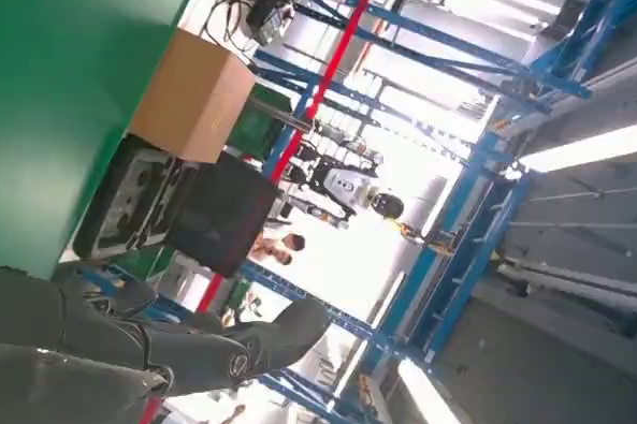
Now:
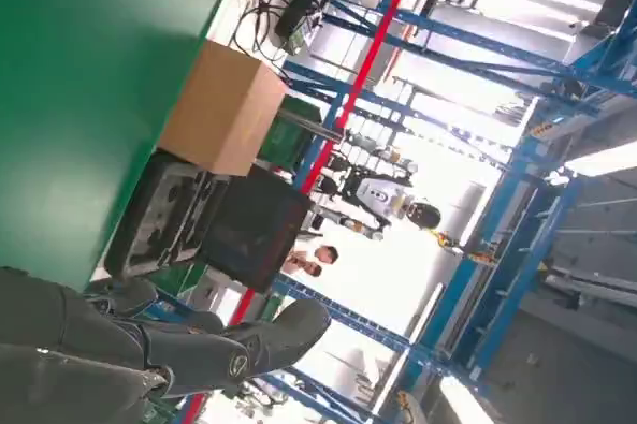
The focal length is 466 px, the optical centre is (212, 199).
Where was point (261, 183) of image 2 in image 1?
[230, 170]
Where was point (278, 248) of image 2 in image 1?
[247, 235]
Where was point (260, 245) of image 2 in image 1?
[228, 231]
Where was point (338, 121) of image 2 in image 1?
[308, 112]
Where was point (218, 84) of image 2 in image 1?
[188, 72]
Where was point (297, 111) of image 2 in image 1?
[267, 100]
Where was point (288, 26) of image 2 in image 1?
[259, 17]
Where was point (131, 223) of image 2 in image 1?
[100, 207]
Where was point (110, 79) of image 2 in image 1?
[81, 65]
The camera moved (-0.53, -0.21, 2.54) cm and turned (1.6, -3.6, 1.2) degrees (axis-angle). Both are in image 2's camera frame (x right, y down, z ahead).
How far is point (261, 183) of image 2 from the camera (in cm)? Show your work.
In image 1: (230, 170)
Lens distortion: small
Without the rotation = (230, 170) rotated by (-1.6, 3.6, -1.2) degrees = (259, 182)
Parallax in x = 259 − 261 = -2 px, too small to triangulate
Depth ≈ 183.5 cm
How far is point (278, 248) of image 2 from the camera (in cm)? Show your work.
In image 1: (247, 235)
Lens distortion: small
Without the rotation = (247, 235) rotated by (-1.6, 3.6, -1.2) degrees = (278, 247)
Parallax in y = 247 − 248 = -1 px, too small to triangulate
Depth ≈ 176.8 cm
